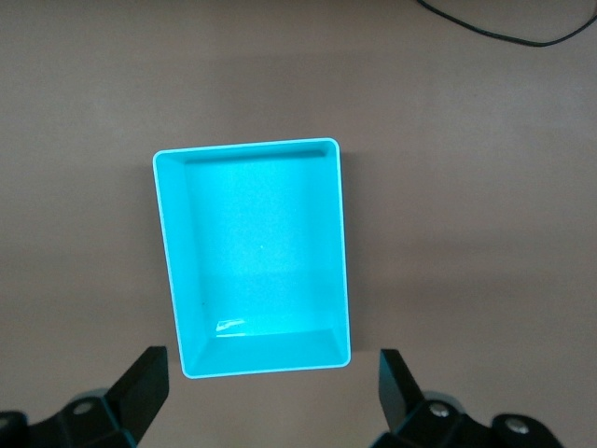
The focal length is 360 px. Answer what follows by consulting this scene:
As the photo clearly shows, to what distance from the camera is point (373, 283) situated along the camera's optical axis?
1.950ft

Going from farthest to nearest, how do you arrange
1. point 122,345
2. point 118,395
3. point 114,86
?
point 122,345
point 114,86
point 118,395

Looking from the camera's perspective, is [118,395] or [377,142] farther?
[377,142]

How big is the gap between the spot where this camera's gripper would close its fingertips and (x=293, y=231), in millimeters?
418

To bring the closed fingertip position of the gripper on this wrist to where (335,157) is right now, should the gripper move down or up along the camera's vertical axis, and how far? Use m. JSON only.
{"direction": "up", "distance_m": 0.147}

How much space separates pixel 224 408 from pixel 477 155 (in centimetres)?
59.7

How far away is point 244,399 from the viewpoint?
24.57 inches

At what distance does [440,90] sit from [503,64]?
0.10 m

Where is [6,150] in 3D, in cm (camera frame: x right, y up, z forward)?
(-45.3, 11.5, 55.1)

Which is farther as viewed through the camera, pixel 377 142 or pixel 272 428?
pixel 272 428

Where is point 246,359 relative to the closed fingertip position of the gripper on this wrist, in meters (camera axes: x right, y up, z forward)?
(-0.070, -0.140, 0.371)

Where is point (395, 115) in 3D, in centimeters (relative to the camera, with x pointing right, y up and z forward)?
(14.5, 16.9, 55.3)

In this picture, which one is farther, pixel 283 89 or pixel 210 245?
pixel 210 245

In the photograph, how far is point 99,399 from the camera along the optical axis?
11.2cm

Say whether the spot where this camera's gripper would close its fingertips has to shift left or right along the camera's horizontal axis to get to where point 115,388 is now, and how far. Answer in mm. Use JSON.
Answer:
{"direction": "left", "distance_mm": 49}

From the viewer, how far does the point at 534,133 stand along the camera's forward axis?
0.56 meters

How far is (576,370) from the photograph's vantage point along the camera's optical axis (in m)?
0.63

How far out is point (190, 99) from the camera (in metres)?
0.54

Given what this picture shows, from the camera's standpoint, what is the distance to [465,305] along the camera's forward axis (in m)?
0.60

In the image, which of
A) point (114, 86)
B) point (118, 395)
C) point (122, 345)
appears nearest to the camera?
point (118, 395)

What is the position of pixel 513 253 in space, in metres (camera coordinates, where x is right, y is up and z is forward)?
(0.350, -0.046, 0.591)

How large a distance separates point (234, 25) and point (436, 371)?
648 mm

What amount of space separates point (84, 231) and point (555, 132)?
2.502 ft

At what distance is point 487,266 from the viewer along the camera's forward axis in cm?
59.4

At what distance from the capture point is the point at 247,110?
54.8cm

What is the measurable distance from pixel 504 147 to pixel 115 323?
0.69 meters

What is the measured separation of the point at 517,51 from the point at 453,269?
348mm
